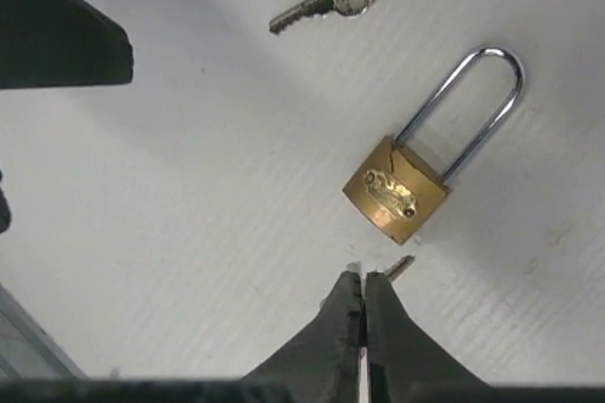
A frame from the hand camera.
physical length of the brass padlock at (394, 190):
73 mm
breadth of the brass padlock at (394, 190):
24 mm
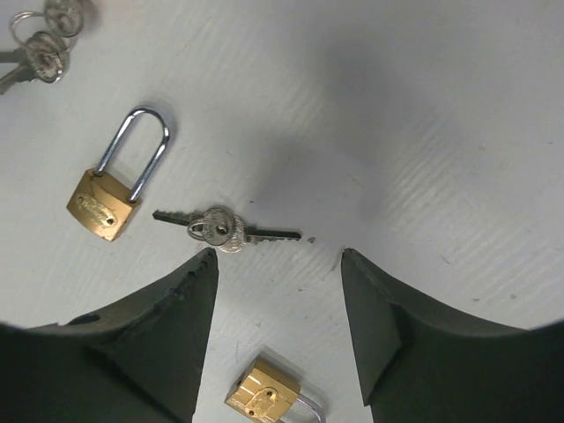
breadth of the small brass padlock at (102, 203):
25 mm
